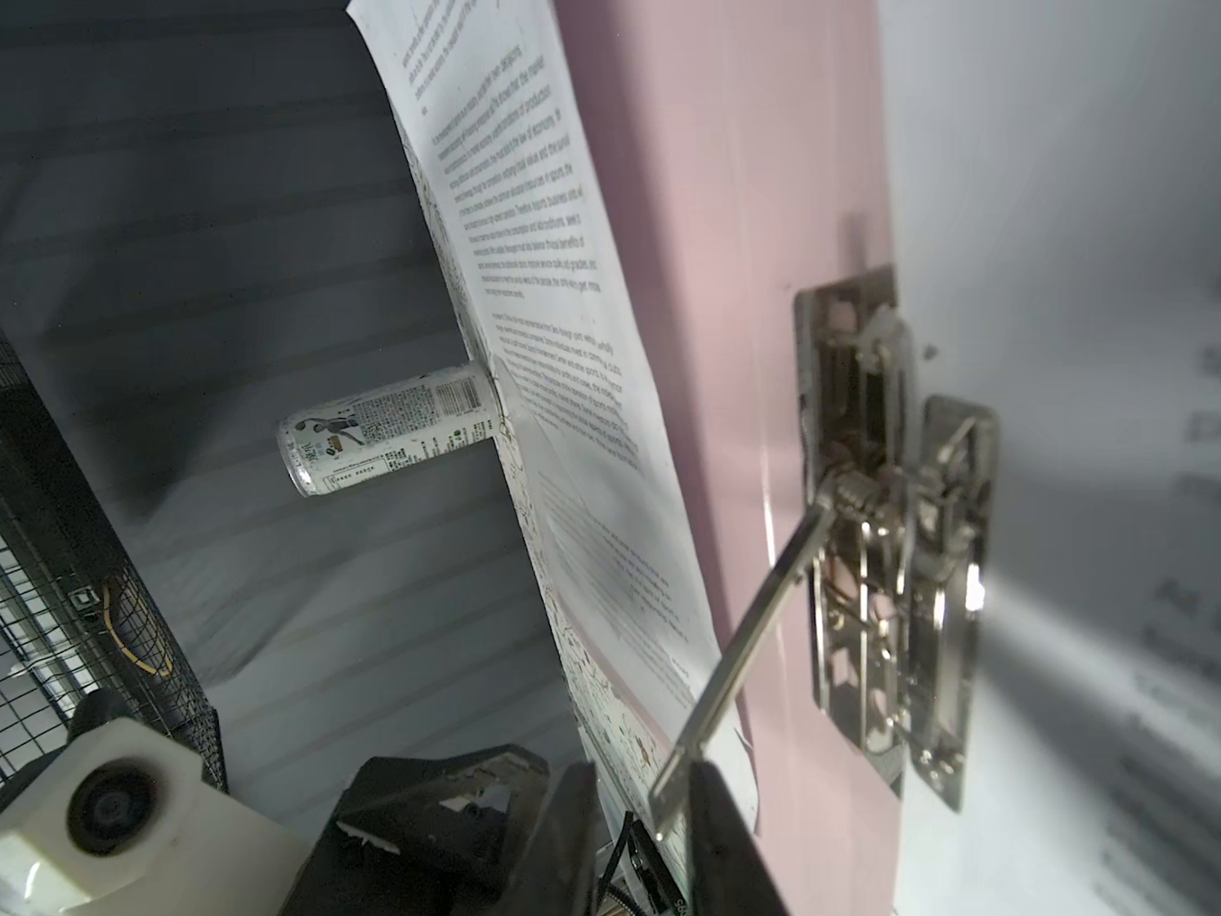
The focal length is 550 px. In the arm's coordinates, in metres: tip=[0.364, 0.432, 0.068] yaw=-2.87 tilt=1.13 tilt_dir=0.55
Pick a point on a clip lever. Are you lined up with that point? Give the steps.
Clip lever: pixel (742, 646)
Spot straight below the gripper: (840, 675)
Error right in the picture ≈ -0.007 m
Error up in the picture ≈ 0.015 m
Picture right, in the arm's axes = (cos(yaw), sin(yaw)) = (cos(-2.87), sin(-2.87)) = (-0.963, -0.268)
Picture up, in the arm's axes = (-sin(yaw), cos(yaw)) = (0.268, -0.963)
Move = error right × picture right + error up × picture up = -0.007 × (-0.963, -0.268) + 0.015 × (0.268, -0.963) = (0.011, -0.013) m
Target = tip + move = (0.364, 0.432) + (0.011, -0.013) = (0.375, 0.419) m
Length of the move = √(0.011² + (-0.013)²) = 0.017 m
Lined up (within 0.02 m)? 0.017 < 0.02, so yes
